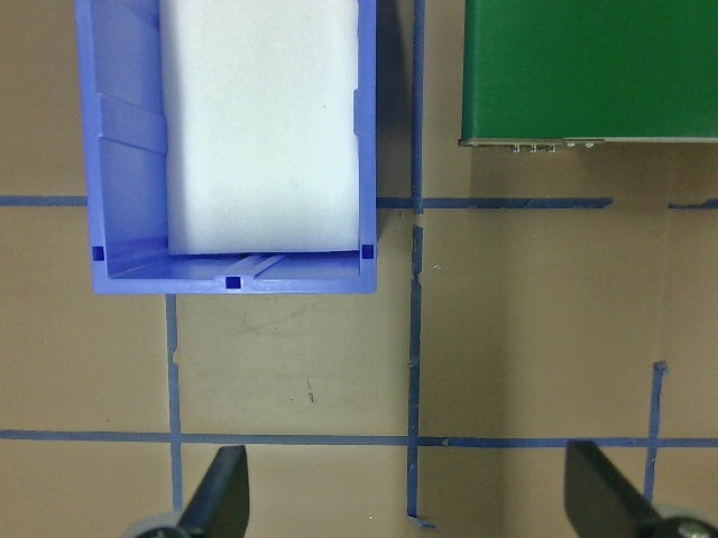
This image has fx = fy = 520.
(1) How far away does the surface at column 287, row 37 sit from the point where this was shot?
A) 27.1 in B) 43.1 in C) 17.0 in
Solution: C
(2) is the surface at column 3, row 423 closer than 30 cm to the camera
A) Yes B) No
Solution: B
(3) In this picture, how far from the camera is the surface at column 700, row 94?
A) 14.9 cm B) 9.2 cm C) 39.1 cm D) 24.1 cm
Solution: C
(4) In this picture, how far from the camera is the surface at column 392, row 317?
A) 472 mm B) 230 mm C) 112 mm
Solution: A
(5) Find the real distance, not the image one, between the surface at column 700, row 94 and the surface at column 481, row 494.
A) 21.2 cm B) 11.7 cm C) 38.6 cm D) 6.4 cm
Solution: C
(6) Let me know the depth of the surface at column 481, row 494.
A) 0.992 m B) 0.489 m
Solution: B
